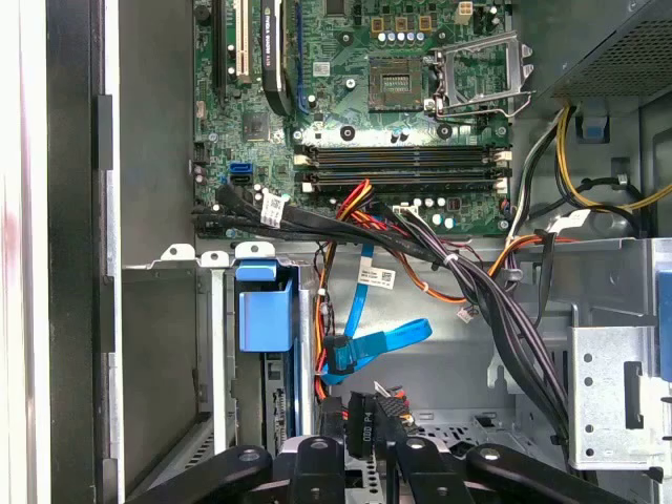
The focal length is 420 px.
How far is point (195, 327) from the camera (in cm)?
33.8
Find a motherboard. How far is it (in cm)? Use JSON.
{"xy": [322, 95], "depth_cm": 32.5}
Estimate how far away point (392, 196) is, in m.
0.318
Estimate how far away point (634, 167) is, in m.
0.328
